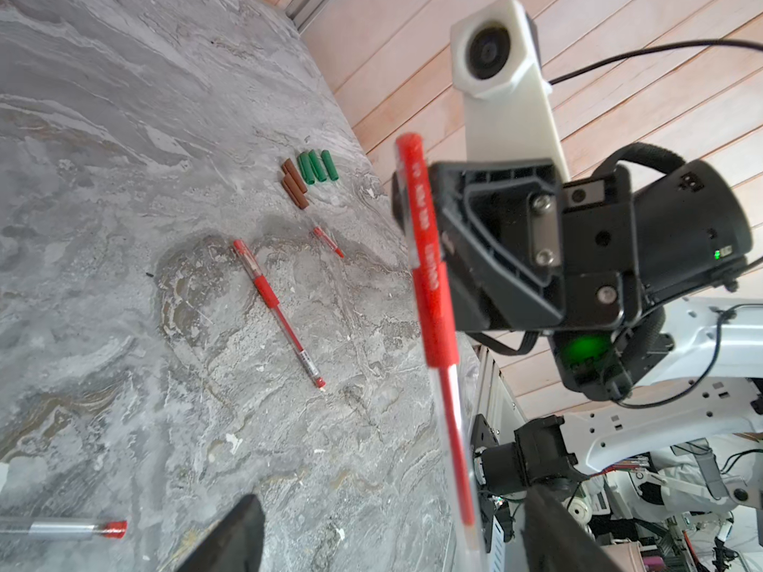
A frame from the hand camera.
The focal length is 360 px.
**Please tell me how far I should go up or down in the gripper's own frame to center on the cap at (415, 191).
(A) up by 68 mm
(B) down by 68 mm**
(A) up by 68 mm

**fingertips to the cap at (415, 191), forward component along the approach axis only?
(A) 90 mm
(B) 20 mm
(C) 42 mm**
(C) 42 mm

